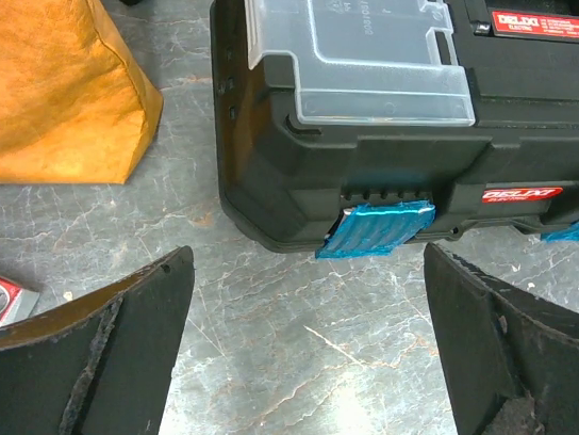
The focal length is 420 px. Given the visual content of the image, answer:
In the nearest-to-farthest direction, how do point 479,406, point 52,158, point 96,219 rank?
point 479,406, point 52,158, point 96,219

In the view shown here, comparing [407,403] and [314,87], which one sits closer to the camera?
[314,87]

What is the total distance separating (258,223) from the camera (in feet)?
1.009

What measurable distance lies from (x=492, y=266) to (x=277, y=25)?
352mm

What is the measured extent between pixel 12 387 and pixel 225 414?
1.065 ft

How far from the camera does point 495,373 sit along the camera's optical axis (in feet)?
0.298

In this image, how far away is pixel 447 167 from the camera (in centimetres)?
25.4

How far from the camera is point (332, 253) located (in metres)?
0.326

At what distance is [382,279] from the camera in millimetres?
414

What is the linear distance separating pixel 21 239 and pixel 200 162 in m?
0.165

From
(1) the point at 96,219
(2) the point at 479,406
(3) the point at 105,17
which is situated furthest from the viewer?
(1) the point at 96,219

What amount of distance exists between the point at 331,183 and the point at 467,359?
0.148 metres

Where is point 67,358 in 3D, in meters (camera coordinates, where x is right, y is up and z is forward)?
(-0.039, -0.025, 0.077)

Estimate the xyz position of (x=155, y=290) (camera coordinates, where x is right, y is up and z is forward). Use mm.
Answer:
(-37, -20, 118)

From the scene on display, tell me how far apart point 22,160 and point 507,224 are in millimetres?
399

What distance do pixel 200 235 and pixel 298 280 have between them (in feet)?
0.332

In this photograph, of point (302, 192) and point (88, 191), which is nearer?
point (302, 192)

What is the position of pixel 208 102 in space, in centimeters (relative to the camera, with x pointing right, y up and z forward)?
(-8.4, 11.8, 43.2)

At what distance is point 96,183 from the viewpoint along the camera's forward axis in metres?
0.389

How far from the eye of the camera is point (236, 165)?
0.911ft

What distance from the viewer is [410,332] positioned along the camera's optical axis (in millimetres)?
405

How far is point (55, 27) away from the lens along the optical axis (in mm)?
266

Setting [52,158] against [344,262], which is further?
[344,262]
